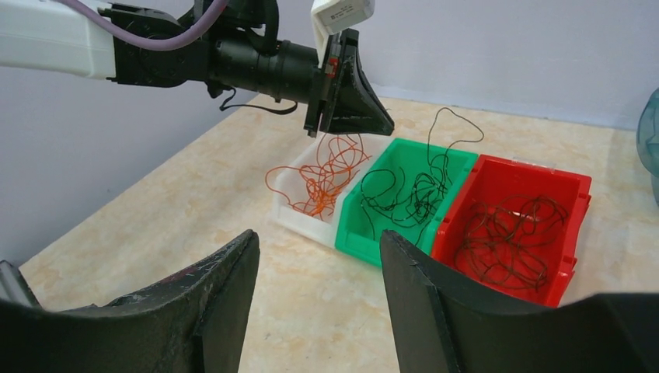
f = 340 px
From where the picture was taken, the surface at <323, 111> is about 350 millimeters away.
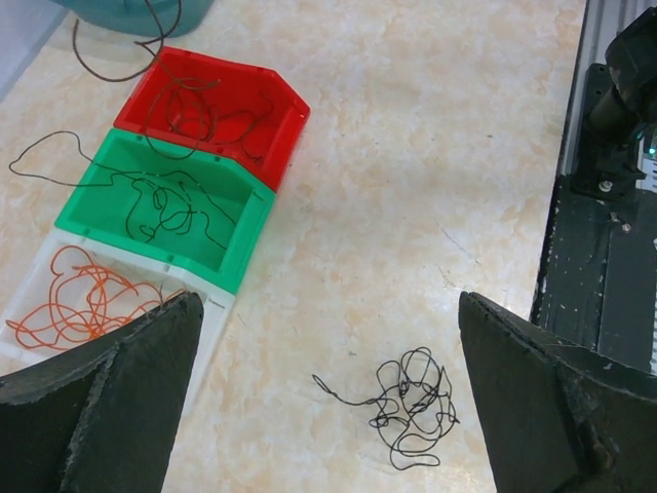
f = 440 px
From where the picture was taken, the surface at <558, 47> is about 598 millimeters away.
